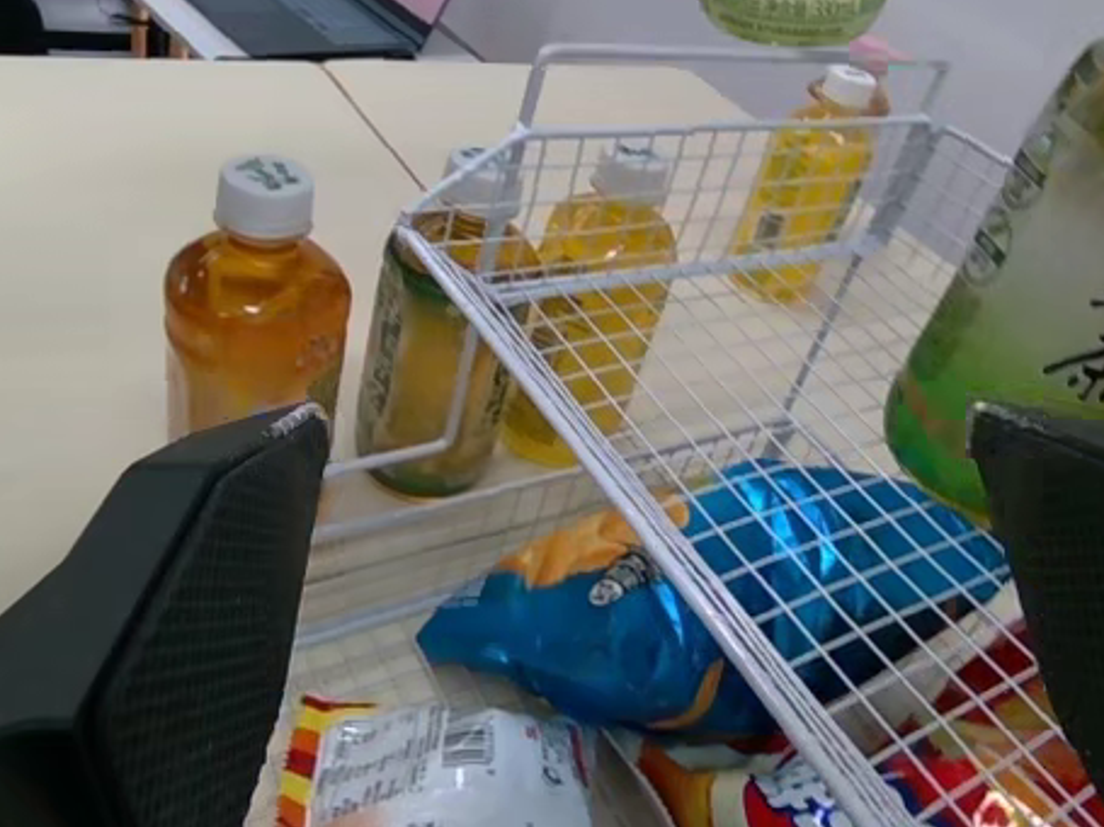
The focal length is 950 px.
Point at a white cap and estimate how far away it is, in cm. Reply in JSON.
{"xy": [263, 190], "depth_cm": 28.9}
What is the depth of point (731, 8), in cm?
25.3
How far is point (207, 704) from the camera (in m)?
0.070
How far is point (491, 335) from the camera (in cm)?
22.6
